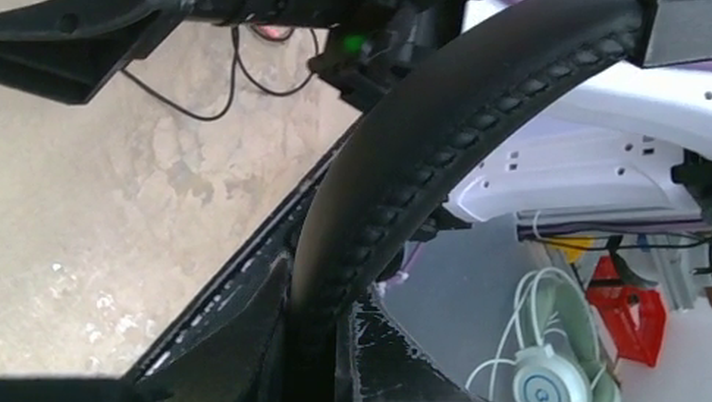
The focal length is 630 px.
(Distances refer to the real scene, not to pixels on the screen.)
Distance of pixel (x=185, y=231) relative to pixel (x=320, y=122)?
=> 19.7 cm
checking depth order, pixel (x=30, y=137) or pixel (x=185, y=231) nearer the camera?
=> pixel (x=30, y=137)
Say which is more distant from the camera: pixel (x=320, y=122) or pixel (x=567, y=304).
=> pixel (x=567, y=304)
Depth to pixel (x=103, y=106), please.
=> 48.5 cm
What is the distance between the camera and pixel (x=262, y=69)?
=> 60.6 cm
